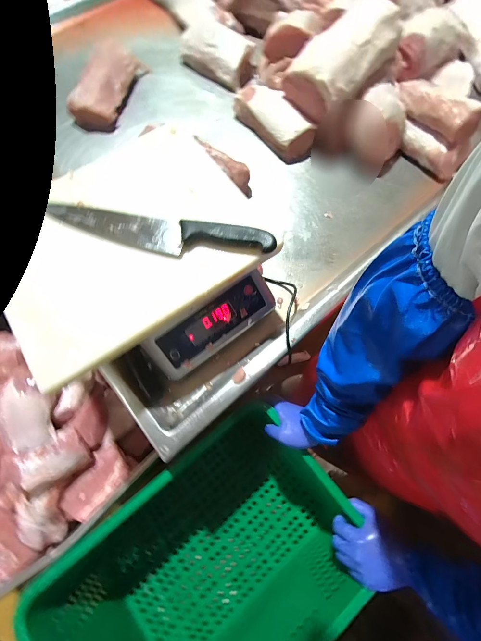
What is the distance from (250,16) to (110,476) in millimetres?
1260

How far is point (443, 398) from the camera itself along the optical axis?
0.219 m

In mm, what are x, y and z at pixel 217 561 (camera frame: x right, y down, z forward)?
(-54, 562, 655)

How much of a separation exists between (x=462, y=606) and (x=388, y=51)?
902 millimetres

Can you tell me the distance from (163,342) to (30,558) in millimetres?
575

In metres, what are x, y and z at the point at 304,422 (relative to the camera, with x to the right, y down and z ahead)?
(0.110, 0.174, 0.481)

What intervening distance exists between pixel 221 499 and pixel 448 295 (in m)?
0.696

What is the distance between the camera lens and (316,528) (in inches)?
26.80

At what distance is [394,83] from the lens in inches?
23.69

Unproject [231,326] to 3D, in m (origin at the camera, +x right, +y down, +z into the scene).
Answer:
(-0.016, 0.011, 0.469)

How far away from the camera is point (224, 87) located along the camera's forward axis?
0.712 metres

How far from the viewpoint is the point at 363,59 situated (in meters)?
0.553

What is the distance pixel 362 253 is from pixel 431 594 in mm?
531

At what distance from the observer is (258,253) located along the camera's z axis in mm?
388

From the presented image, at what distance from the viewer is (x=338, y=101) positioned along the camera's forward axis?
0.555m

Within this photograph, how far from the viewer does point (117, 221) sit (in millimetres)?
409

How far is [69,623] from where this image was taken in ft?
1.556

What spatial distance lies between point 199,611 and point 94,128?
1128 mm

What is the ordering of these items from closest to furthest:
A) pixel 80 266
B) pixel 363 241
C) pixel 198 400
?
pixel 80 266 < pixel 198 400 < pixel 363 241

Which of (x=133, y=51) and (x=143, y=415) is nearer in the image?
(x=143, y=415)

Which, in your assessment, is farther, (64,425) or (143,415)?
(64,425)

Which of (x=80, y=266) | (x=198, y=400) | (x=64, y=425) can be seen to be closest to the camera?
(x=80, y=266)

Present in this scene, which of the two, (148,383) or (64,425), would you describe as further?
(64,425)
